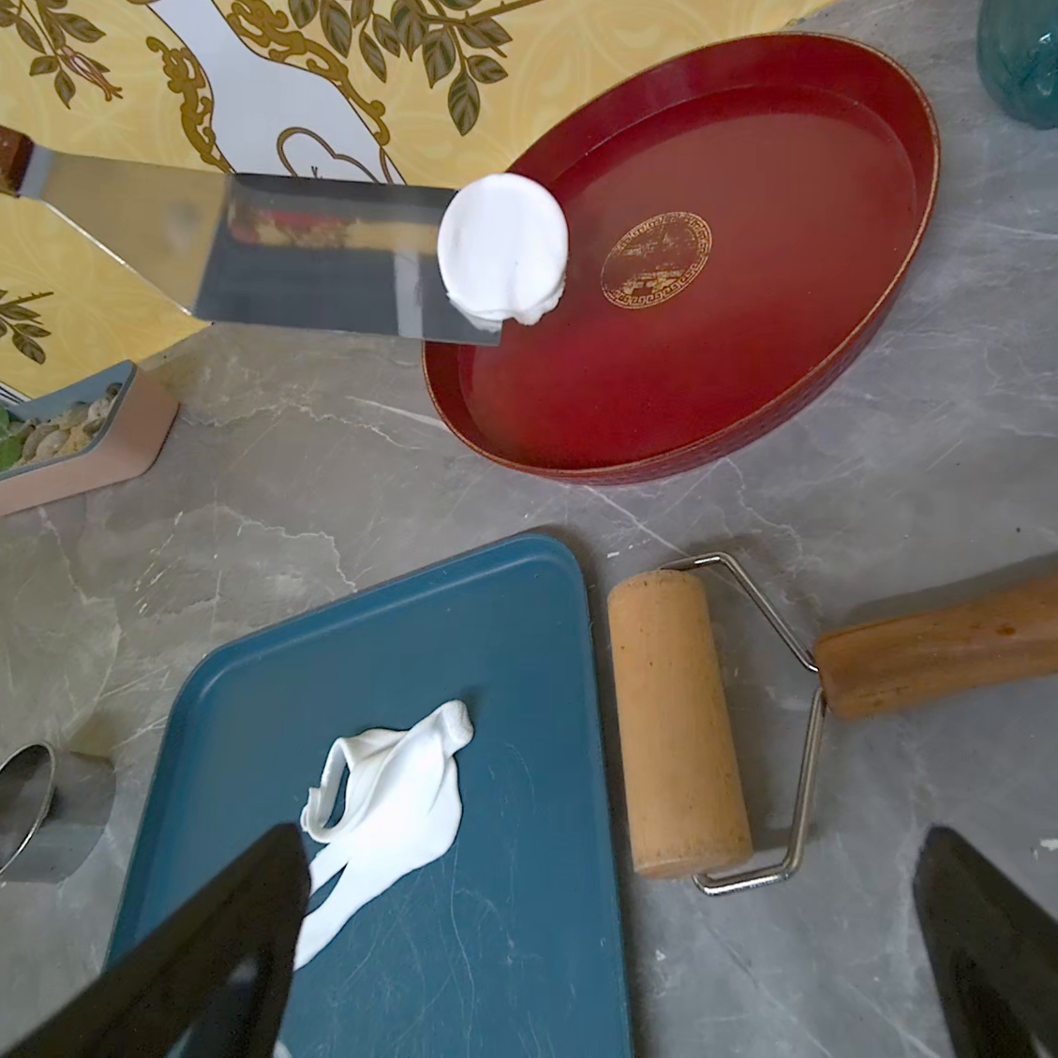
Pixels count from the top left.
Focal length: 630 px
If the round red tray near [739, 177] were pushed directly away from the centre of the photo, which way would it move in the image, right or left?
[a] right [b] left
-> a
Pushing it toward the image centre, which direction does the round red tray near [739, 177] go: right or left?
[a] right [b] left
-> b
